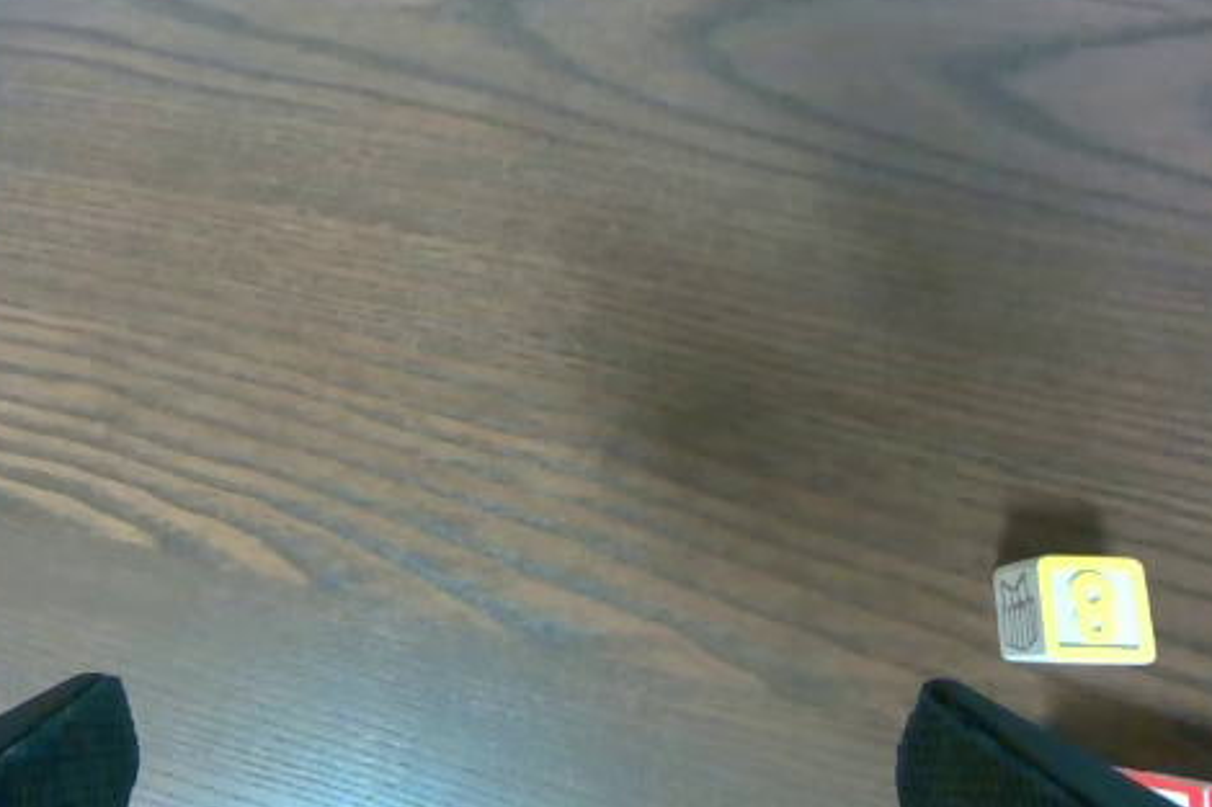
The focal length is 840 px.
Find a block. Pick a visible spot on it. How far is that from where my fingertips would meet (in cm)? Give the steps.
Where the fingertips would meet: at (501, 723), depth ~ 9.5 cm
Block: at (1074, 602), depth ~ 24.1 cm
Forward = object depth - fingertip depth = 24.1 - 9.5 = 14.6 cm
Right of the fingertips ~ 16.5 cm
Down from the fingertips ~ 1.7 cm
Distance = sqrt(forward**2 + right**2 + down**2) = sqrt(14.6**2 + 16.5**2 + 1.7**2) = 22.1 cm
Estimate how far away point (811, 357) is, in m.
0.301
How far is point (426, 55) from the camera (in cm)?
35.4
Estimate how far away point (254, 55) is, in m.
0.364
